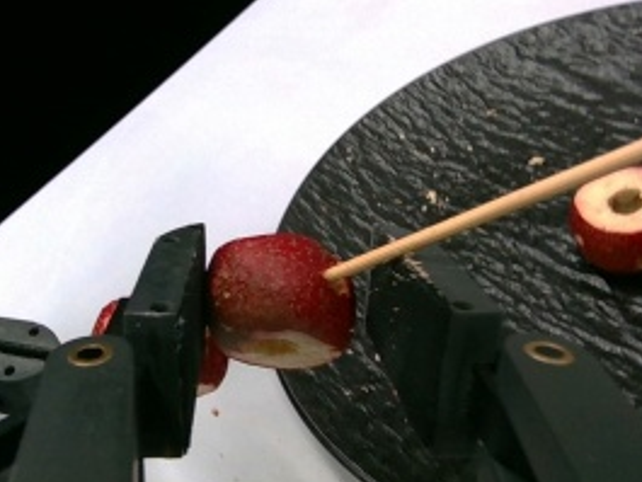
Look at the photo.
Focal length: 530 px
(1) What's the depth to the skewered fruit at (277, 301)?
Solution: 3.7 inches from the camera.
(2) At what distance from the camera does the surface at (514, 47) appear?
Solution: 9.4 inches, roughly.
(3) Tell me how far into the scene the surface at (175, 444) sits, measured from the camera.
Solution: Depth: 3.0 inches.
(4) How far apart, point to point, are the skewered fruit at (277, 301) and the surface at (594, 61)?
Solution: Roughly 7.3 inches.
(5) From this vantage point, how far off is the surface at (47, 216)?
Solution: Estimated at 16.5 inches.
